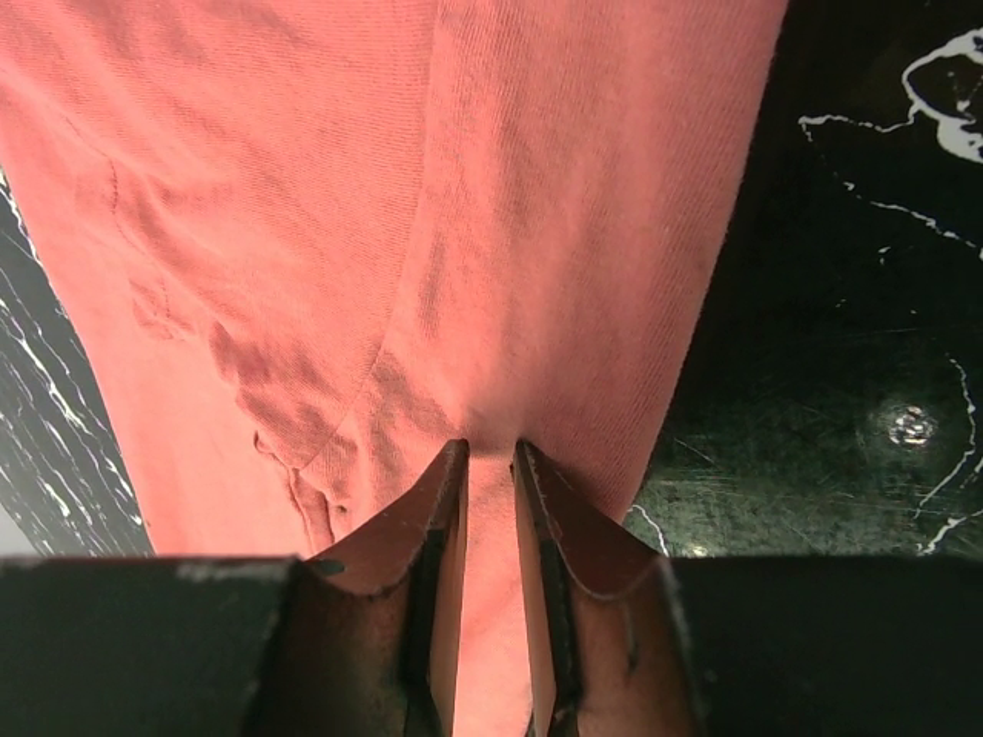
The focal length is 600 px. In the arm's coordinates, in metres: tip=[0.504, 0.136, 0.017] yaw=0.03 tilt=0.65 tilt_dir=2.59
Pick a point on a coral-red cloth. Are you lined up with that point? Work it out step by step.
Coral-red cloth: at (536, 200)
Spot straight below the gripper: (490, 453)
Error right in the picture ≈ 0.012 m
Error up in the picture ≈ 0.065 m
Picture right, in the arm's axes = (cos(yaw), sin(yaw)) = (cos(0.03), sin(0.03)) = (1.000, 0.030)
Picture up, in the arm's axes = (-sin(yaw), cos(yaw)) = (-0.030, 1.000)
Move = error right × picture right + error up × picture up = 0.012 × (1.000, 0.030) + 0.065 × (-0.030, 1.000) = (0.010, 0.065) m
New position = tip + move = (0.504, 0.136) + (0.010, 0.065) = (0.514, 0.201) m
Distance to move = √(0.010² + 0.065²) = 0.066 m
Lined up (within 0.02 m)? 0.066 ≥ 0.02, so no
